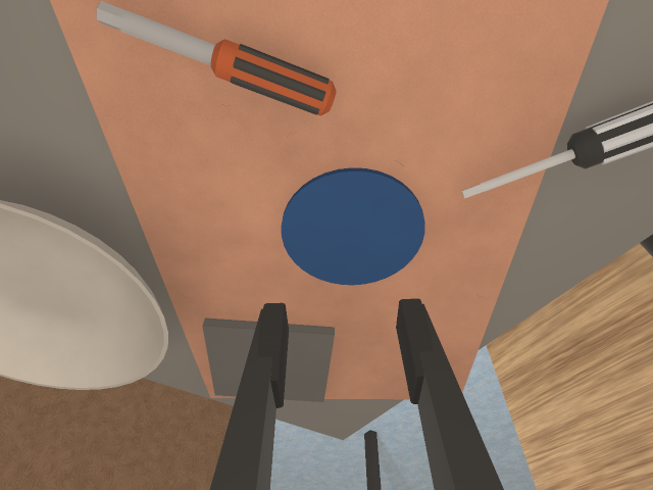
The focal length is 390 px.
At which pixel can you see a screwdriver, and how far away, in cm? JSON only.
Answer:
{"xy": [232, 61], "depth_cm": 17.0}

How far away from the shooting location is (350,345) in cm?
32.4

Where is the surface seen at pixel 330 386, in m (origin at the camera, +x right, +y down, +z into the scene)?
(0.003, 0.131, 0.365)

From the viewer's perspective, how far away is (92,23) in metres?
0.18

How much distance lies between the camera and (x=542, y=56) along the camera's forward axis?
182mm

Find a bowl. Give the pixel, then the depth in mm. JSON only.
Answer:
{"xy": [21, 293], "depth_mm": 285}

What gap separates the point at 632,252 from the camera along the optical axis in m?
0.61

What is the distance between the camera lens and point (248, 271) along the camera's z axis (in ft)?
0.89

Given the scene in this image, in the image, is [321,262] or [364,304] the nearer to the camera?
[321,262]

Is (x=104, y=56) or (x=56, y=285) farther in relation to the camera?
(x=56, y=285)

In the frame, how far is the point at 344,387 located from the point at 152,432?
1.230 feet

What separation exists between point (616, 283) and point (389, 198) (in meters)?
0.56

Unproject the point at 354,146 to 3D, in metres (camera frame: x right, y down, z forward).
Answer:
(0.015, -0.053, 0.212)

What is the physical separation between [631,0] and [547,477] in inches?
24.74

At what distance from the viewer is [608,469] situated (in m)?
0.51

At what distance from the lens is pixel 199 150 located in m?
0.21

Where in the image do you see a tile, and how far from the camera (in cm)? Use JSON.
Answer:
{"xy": [301, 357], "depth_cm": 32.3}

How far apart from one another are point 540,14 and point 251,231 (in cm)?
18.5

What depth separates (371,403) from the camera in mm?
387

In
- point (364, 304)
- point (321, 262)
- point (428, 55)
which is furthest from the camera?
point (364, 304)

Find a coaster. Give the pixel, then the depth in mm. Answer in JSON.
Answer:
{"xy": [353, 227], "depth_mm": 241}
